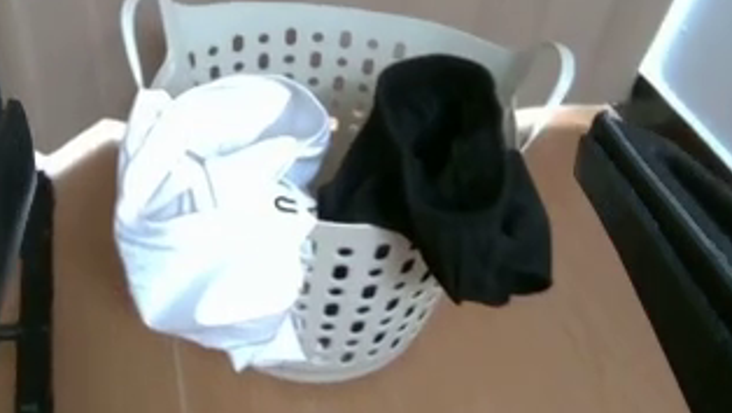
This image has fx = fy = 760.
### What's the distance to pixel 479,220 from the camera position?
57.7 cm

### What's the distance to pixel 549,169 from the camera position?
129.6 cm

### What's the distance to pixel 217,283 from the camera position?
63.9 cm

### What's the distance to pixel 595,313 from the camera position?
108.0 cm

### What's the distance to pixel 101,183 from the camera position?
112.7 cm

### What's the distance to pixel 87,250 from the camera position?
102.6 cm

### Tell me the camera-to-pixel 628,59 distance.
136.5 cm

